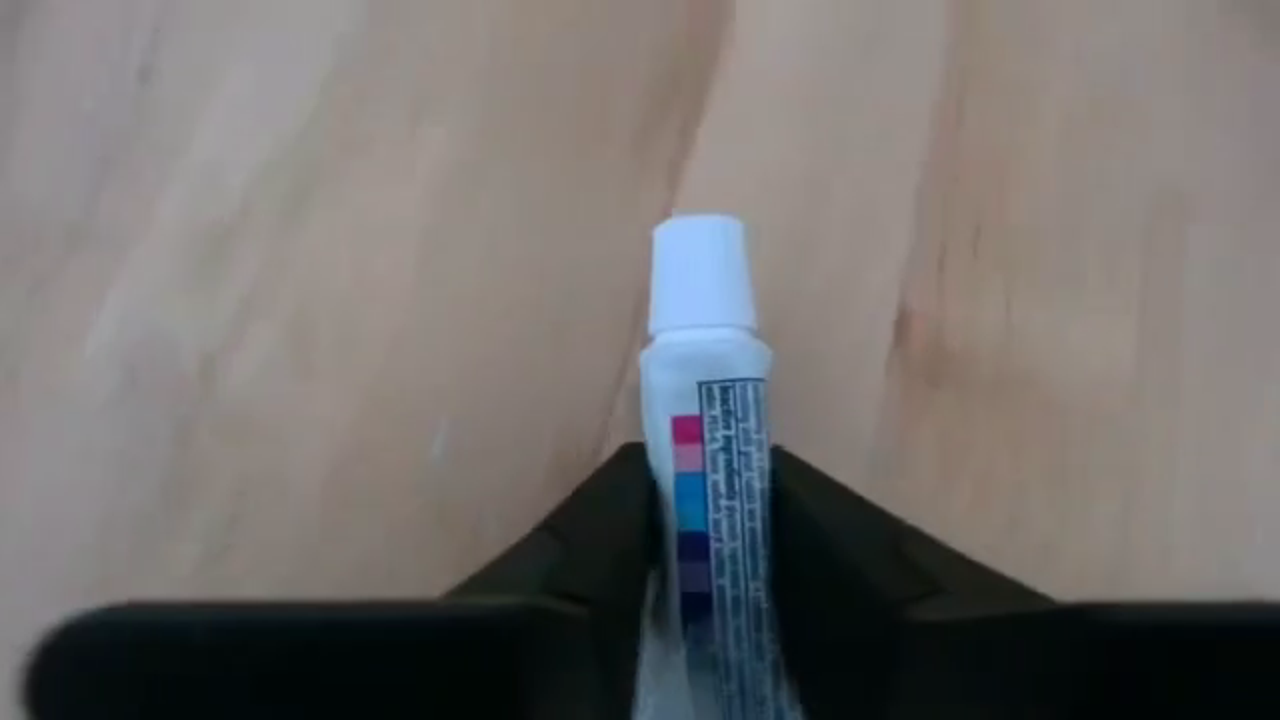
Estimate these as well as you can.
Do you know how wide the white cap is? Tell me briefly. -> 1.4 centimetres wide.
